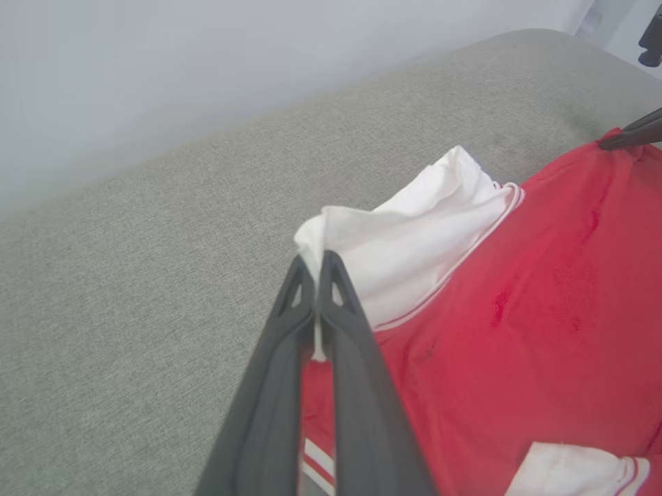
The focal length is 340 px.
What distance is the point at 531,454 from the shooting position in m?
0.193

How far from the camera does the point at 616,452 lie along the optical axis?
203mm

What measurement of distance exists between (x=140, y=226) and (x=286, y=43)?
371mm

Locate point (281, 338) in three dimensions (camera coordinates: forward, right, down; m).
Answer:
(0.075, -0.011, 0.020)

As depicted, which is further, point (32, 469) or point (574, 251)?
point (574, 251)

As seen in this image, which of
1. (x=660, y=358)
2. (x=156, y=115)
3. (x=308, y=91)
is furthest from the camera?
(x=308, y=91)

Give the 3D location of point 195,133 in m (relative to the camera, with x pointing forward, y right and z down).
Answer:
(0.521, -0.211, -0.178)

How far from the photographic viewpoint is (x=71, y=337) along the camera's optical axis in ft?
0.739

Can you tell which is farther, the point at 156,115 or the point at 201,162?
the point at 156,115

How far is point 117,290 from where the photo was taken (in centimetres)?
24.6

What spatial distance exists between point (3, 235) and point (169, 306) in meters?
0.182

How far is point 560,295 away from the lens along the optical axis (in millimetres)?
250

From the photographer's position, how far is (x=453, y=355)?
0.732 ft

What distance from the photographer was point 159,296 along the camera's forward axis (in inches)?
9.57

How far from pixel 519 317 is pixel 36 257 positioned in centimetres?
37.3

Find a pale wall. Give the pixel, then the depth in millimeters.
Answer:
[169, 69], 433 millimeters

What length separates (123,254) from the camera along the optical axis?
0.865 feet

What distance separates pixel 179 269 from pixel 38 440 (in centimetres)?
12.9
